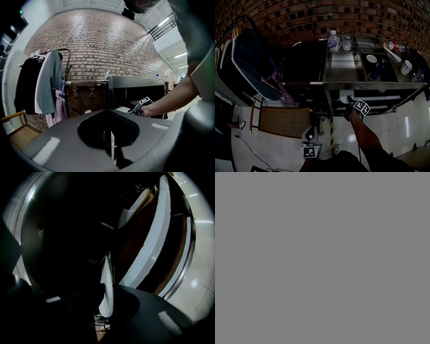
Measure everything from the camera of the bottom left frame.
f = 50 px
Looking at this photo, what's the depth of the spot at (126, 284)?
A: 0.088 m B: 0.138 m
A: 0.088 m
What's the as-the-crow-flies distance from the spot at (139, 252) to the spot at (134, 266)?
A: 0.027 m B: 0.015 m
A: 0.027 m
How far is the spot at (150, 267) from the spot at (128, 216)?
A: 0.211 m B: 0.333 m
A: 0.211 m
Quick one: depth of the spot at (140, 249)?
A: 0.084 m B: 0.131 m C: 0.054 m D: 0.206 m
A: 0.084 m
Judging from the image, how far is the spot at (140, 249) from the spot at (128, 279)?
A: 0.035 m B: 0.060 m
B: 0.060 m
